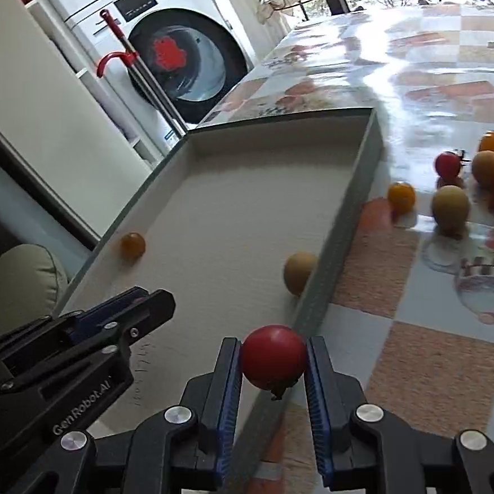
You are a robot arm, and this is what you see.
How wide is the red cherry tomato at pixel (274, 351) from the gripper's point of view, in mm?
I'd estimate 20 mm.

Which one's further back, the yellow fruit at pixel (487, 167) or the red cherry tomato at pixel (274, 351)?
That would be the yellow fruit.

